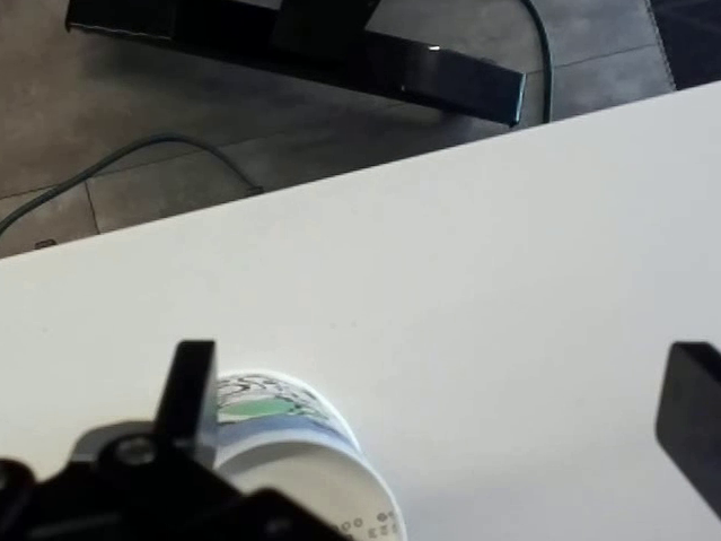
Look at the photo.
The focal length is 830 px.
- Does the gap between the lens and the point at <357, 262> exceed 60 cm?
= no
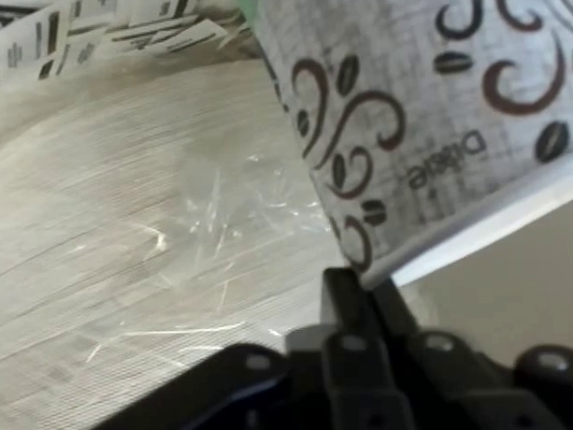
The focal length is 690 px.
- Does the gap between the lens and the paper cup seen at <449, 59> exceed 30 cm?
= no
